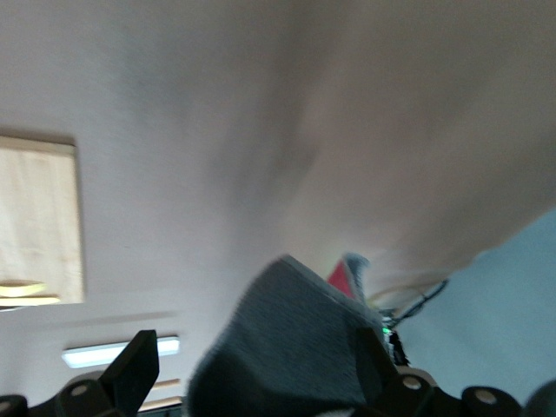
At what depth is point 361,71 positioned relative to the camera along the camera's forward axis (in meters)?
0.32

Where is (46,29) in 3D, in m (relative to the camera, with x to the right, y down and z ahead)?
(-0.169, -0.130, 0.240)

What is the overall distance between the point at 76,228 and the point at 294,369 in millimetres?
335

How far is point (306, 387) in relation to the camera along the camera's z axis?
17.9 centimetres

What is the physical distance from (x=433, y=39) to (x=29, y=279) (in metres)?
0.56

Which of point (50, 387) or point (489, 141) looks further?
point (50, 387)

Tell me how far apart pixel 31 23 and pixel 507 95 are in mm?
471

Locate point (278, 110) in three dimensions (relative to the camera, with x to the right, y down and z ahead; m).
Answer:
(-0.002, -0.100, 0.339)

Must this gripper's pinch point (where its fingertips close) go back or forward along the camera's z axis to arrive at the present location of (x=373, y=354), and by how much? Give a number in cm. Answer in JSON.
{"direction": "back", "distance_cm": 4.1}

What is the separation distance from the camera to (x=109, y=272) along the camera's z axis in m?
0.50

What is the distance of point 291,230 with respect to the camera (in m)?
0.52

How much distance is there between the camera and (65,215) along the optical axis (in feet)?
1.23

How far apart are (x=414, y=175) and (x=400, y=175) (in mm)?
24

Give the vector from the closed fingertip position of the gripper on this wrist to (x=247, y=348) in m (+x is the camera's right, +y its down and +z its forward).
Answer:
(-0.008, 0.019, 0.027)

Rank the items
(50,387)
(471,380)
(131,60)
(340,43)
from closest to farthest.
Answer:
(131,60), (340,43), (50,387), (471,380)

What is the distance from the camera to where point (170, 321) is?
2.321 feet

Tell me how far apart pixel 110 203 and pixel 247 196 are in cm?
16.1

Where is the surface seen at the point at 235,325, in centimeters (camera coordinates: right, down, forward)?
(-2.6, 6.9, 20.0)

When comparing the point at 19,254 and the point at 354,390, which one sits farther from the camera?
the point at 19,254

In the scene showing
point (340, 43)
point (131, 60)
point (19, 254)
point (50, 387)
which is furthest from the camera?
point (50, 387)

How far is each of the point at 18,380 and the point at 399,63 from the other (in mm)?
1020

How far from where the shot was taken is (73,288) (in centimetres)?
50.0

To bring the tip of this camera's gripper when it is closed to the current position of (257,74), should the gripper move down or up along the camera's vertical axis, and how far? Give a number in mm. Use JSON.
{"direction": "up", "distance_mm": 182}

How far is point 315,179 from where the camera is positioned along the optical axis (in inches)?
17.16

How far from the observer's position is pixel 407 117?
38.5 cm

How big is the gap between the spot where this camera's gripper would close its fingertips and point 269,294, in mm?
37

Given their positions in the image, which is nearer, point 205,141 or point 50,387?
point 205,141
